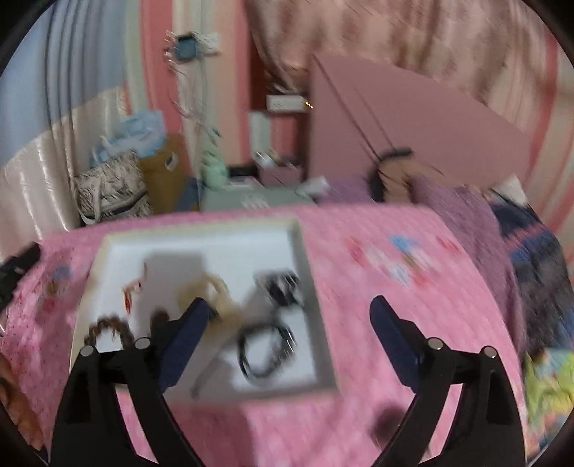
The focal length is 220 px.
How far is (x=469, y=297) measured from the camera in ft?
0.847

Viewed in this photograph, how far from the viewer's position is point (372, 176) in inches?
34.87

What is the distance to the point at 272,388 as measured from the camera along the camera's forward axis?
0.193 meters

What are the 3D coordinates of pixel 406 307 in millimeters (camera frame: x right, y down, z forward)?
(157, 95, 251)

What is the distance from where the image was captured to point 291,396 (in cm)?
18.7

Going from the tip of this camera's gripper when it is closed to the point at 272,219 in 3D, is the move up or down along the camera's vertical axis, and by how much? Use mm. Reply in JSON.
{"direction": "up", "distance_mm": 60}

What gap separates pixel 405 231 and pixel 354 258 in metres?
0.132

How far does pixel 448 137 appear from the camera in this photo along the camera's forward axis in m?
0.810

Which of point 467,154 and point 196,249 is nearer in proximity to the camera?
point 196,249

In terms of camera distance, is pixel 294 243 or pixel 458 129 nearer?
pixel 294 243

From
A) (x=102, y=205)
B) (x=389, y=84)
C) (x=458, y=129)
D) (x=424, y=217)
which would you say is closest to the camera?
(x=424, y=217)

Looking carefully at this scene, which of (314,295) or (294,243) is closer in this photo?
(314,295)

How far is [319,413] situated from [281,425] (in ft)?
0.137

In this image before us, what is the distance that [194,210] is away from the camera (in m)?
0.856

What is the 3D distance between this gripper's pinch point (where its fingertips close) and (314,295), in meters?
0.121

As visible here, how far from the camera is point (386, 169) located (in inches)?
32.32

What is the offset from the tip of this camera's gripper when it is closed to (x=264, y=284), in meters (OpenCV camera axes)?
(-0.031, 0.026, 0.152)

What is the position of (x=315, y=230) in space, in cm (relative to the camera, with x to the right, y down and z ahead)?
(4.3, -0.9, 34.4)

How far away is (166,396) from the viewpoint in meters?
0.169

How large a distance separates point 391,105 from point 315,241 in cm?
77.3

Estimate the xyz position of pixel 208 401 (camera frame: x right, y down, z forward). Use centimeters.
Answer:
(-8.4, 17.6, 17.5)

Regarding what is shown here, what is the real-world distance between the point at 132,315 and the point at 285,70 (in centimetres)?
88.4

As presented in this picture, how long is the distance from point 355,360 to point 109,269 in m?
0.382

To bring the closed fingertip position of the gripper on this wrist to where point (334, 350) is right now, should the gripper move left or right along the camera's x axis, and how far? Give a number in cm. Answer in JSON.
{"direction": "right", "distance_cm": 5.1}

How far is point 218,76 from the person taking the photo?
2.169 ft

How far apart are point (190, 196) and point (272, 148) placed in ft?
1.395

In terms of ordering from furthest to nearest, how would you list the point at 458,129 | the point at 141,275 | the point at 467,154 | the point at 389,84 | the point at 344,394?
the point at 467,154, the point at 458,129, the point at 389,84, the point at 141,275, the point at 344,394
